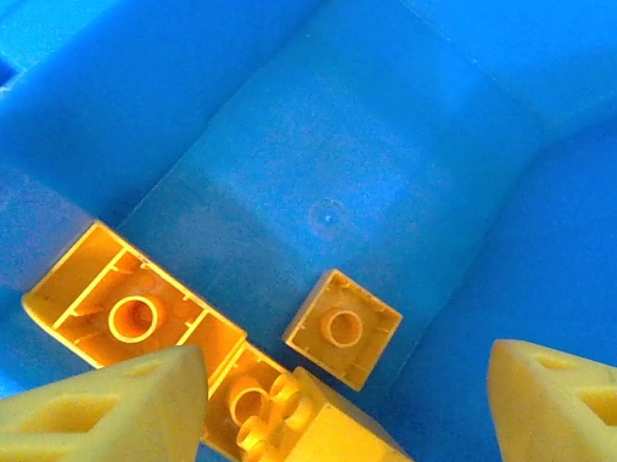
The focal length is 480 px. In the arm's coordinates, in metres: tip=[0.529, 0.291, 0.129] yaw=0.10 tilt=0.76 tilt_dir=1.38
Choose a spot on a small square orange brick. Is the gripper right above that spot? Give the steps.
Small square orange brick: pixel (342, 325)
Where the gripper would land: (288, 347)
Error right in the picture ≈ 0.020 m
Error up in the picture ≈ 0.007 m
Picture right, in the arm's axes = (cos(yaw), sin(yaw)) = (cos(0.10), sin(0.10)) = (0.995, 0.100)
Picture up, in the arm's axes = (-sin(yaw), cos(yaw)) = (-0.100, 0.995)
Move = error right * picture right + error up * picture up = 0.020 * (0.995, 0.100) + 0.007 * (-0.100, 0.995) = (0.019, 0.009) m
New position = tip + move = (0.529, 0.291) + (0.019, 0.009) = (0.548, 0.300) m
Length of the move = sqrt(0.019^2 + 0.009^2) = 0.021 m
Lined up (within 0.02 m)? 0.021 >= 0.02, so no
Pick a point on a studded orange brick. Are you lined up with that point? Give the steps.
Studded orange brick: pixel (307, 429)
Where the gripper would land: (288, 347)
Error right in the picture ≈ 0.000 m
Error up in the picture ≈ -0.020 m
Picture right, in the arm's axes = (cos(yaw), sin(yaw)) = (cos(0.10), sin(0.10)) = (0.995, 0.100)
Picture up, in the arm's axes = (-sin(yaw), cos(yaw)) = (-0.100, 0.995)
Move = error right * picture right + error up * picture up = 0.000 * (0.995, 0.100) + (-0.020) * (-0.100, 0.995) = (0.002, -0.020) m
New position = tip + move = (0.529, 0.291) + (0.002, -0.020) = (0.531, 0.271) m
Length of the move = sqrt(0.002^2 + (-0.020)^2) = 0.02010 m
Lined up (within 0.02 m)? 0.02010 >= 0.02, so no
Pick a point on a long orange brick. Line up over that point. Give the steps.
Long orange brick: pixel (129, 314)
Where the gripper would land: (288, 347)
Error right in the picture ≈ -0.051 m
Error up in the picture ≈ 0.012 m
Picture right, in the arm's axes = (cos(yaw), sin(yaw)) = (cos(0.10), sin(0.10)) = (0.995, 0.100)
Picture up, in the arm's axes = (-sin(yaw), cos(yaw)) = (-0.100, 0.995)
Move = error right * picture right + error up * picture up = -0.051 * (0.995, 0.100) + 0.012 * (-0.100, 0.995) = (-0.052, 0.007) m
New position = tip + move = (0.529, 0.291) + (-0.052, 0.007) = (0.477, 0.298) m
Length of the move = sqrt((-0.052)^2 + 0.007^2) = 0.052 m
Lined up before moving (within 0.02 m)? 0.052 >= 0.02, so no
